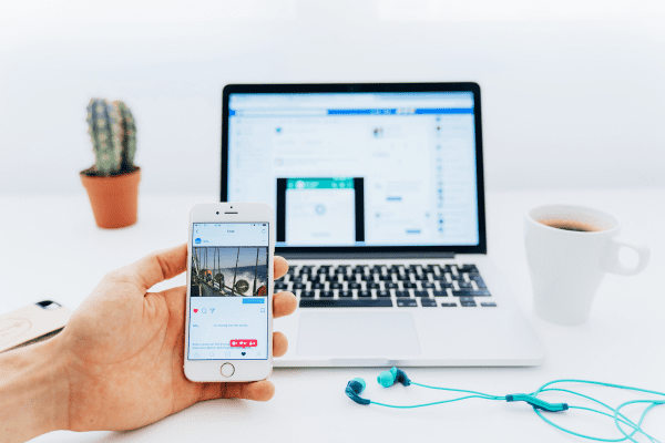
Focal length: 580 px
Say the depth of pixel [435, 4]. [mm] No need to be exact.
Around 792 millimeters

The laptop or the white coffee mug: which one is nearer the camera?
The white coffee mug

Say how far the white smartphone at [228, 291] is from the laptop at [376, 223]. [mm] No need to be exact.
Around 226 millimeters

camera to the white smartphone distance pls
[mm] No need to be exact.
Around 479 millimeters

